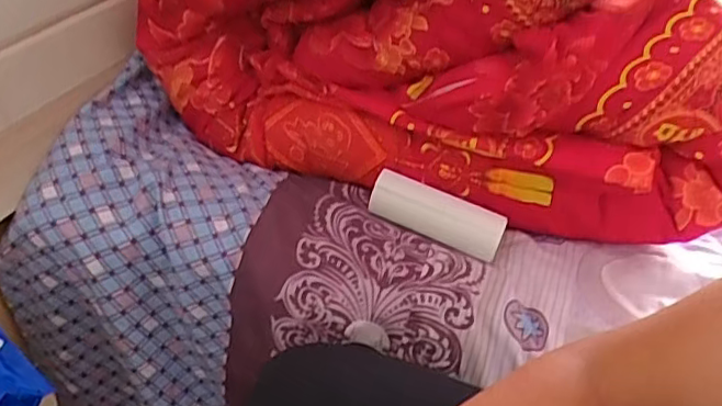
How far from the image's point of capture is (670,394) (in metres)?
0.331

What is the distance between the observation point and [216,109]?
724mm

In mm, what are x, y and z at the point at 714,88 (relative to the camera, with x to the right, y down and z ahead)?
(298, -97, 549)

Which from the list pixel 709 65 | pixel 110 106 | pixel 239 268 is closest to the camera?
pixel 709 65

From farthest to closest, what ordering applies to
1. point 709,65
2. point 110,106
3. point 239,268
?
1. point 110,106
2. point 239,268
3. point 709,65

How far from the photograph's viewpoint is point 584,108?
0.581 metres

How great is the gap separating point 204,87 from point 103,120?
0.112 meters

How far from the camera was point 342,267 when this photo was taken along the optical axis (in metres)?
0.616

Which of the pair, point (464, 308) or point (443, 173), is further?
point (443, 173)

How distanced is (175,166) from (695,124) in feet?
1.629

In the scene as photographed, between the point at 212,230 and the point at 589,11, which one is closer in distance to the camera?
the point at 589,11

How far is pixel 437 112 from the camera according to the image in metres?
0.635

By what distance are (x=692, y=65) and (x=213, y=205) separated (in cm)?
45.6

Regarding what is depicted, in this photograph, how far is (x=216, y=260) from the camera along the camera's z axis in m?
0.623

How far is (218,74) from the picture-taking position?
74.0 cm

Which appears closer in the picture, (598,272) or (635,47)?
(635,47)

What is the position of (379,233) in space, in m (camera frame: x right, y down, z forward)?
(0.018, 0.030, 0.642)

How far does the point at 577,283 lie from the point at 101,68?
542mm

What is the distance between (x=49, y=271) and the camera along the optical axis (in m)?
0.657

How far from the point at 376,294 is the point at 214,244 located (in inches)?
6.45

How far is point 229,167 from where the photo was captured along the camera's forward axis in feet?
2.333

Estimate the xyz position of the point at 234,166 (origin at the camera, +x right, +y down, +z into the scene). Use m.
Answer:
(-0.139, -0.040, 0.715)

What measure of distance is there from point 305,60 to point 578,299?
1.244 feet
